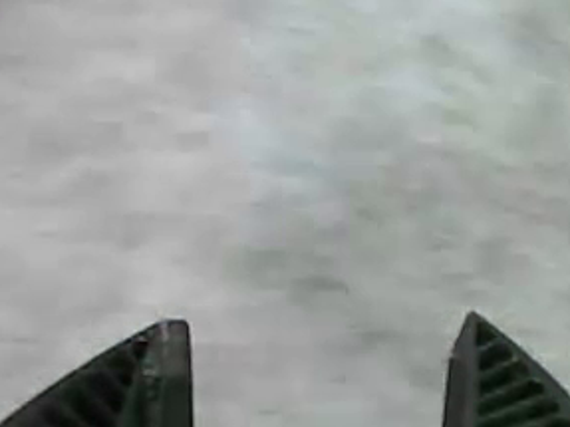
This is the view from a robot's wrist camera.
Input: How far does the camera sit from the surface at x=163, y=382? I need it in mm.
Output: 122
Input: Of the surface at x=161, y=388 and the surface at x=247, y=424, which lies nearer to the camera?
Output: surface at x=161, y=388
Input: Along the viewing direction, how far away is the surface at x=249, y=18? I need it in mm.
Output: 157
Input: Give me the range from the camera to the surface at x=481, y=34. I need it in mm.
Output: 158
